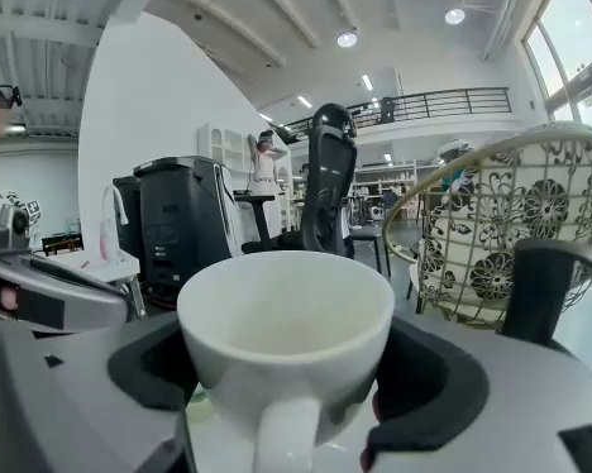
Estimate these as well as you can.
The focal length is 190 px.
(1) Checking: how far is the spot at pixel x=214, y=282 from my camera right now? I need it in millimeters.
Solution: Depth: 83 mm.
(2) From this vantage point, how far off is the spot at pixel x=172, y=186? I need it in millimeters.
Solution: Somewhere near 1051 mm.
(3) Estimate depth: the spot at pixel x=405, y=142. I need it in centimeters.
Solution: Estimated at 463.7 cm.
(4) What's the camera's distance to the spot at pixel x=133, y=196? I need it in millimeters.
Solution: About 1286 mm from the camera.
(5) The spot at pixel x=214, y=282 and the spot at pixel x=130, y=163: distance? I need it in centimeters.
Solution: Looks like 237.0 cm.
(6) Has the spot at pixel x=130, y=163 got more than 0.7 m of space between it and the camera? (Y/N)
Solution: Y
